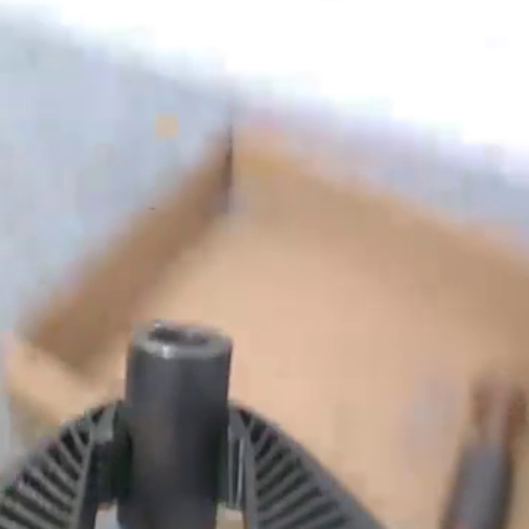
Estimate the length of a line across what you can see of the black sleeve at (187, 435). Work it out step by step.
Physical span: about 1.8 cm
Opposite edges: (129, 434), (228, 437)
Span in pixels = sqrt((228 - 129)^2 + (437 - 434)^2) = 99 px
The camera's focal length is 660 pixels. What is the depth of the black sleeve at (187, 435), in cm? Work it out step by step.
Distance = focal length * physical span / span in pixels = 660 * 1.8 / 99 = 12.0 cm
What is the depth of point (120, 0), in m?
0.420
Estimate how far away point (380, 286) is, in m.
0.290
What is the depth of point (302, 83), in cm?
41.2
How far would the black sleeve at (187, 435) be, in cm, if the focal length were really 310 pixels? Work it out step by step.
Distance = focal length * physical span / span in pixels = 310 * 1.8 / 99 = 5.6 cm
